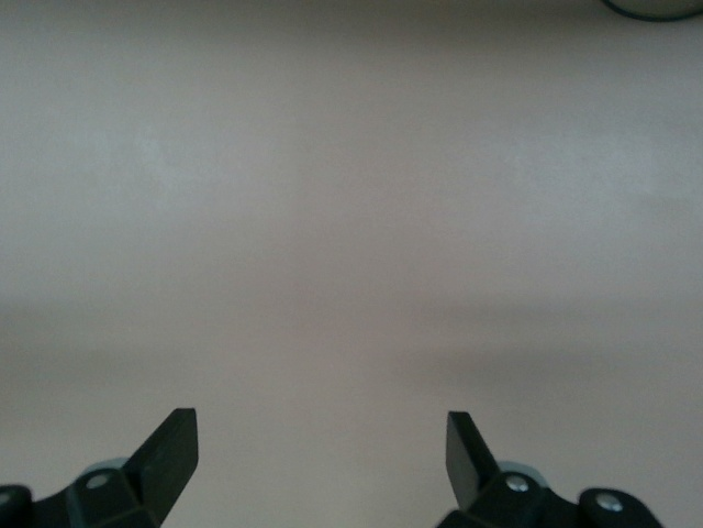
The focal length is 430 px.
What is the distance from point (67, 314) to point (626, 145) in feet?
2.559

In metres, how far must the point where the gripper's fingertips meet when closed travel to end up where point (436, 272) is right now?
0.430

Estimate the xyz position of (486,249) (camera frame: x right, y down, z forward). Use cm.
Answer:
(17.7, -2.2, 57.2)

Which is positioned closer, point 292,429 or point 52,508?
point 52,508

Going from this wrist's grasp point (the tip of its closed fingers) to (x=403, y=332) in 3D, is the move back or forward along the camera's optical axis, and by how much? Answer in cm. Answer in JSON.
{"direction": "forward", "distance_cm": 41.8}

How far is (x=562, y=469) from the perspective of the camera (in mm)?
608

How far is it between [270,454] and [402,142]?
0.465 meters

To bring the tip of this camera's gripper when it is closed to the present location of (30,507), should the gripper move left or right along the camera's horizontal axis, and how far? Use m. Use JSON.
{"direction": "left", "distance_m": 0.067}

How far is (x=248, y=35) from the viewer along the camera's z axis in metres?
0.531

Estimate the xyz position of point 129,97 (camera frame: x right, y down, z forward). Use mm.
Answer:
(-286, -214, 535)

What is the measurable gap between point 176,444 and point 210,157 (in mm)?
477

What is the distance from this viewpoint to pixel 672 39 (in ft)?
1.788

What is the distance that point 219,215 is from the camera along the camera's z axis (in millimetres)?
557

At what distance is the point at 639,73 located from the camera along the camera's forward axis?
549 mm

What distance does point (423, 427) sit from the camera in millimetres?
598

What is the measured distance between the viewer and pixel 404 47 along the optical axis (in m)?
0.538

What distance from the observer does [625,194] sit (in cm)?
56.8

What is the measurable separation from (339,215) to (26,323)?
0.445m

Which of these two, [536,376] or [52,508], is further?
[536,376]

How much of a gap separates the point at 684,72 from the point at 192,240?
2.234 ft

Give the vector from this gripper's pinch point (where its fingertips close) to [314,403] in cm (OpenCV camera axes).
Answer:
(-4.4, 13.1, 42.6)

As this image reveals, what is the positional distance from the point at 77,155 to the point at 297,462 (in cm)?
50.5

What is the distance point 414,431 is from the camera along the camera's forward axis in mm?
598

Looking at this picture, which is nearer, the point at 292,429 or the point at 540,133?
the point at 540,133

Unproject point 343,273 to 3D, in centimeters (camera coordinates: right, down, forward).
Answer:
(-1.5, 1.0, 57.0)
